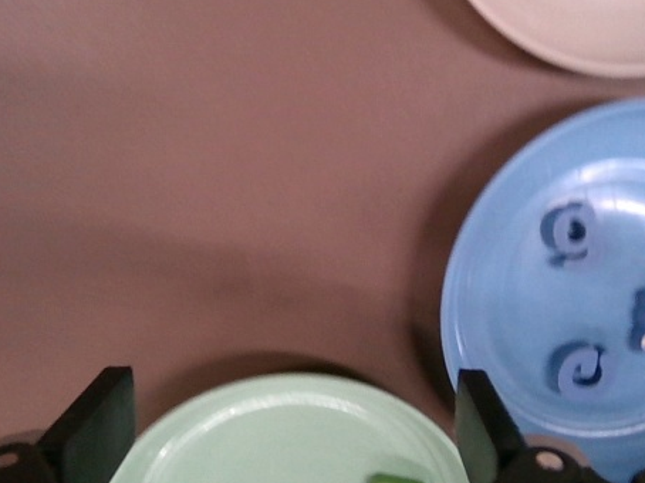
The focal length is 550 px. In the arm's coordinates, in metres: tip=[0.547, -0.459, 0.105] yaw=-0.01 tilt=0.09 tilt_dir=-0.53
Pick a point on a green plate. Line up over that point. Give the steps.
Green plate: pixel (294, 449)
Where the gripper would land: (292, 286)
Gap right in the image ~ -0.002 m
Gap up in the image ~ -0.087 m
Image right, in the arm's axes = (cos(yaw), sin(yaw)) = (cos(-0.01), sin(-0.01)) = (1.000, -0.010)
Image up, in the arm's axes = (-sin(yaw), cos(yaw)) = (0.010, 1.000)
Move = gap right * image right + gap up * image up = -0.002 * (1.000, -0.010) + (-0.087) * (0.010, 1.000) = (-0.003, -0.087) m
Target = tip + move = (0.547, -0.459) + (-0.003, -0.087) = (0.544, -0.546) m
Length of the move = sqrt((-0.003)**2 + (-0.087)**2) = 0.087 m
Already lined up (within 0.02 m)? 0.087 >= 0.02, so no
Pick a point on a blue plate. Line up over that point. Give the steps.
Blue plate: pixel (611, 291)
Where the gripper would land: (292, 286)
Gap right in the image ~ 0.163 m
Gap up in the image ~ -0.008 m
Image right, in the arm's axes = (cos(yaw), sin(yaw)) = (cos(-0.01), sin(-0.01)) = (1.000, -0.010)
Image up, in the arm's axes = (-sin(yaw), cos(yaw)) = (0.010, 1.000)
Move = gap right * image right + gap up * image up = 0.163 * (1.000, -0.010) + (-0.008) * (0.010, 1.000) = (0.163, -0.010) m
Target = tip + move = (0.547, -0.459) + (0.163, -0.010) = (0.710, -0.469) m
Length of the move = sqrt(0.163**2 + (-0.010)**2) = 0.163 m
Already lined up (within 0.02 m)? 0.163 >= 0.02, so no
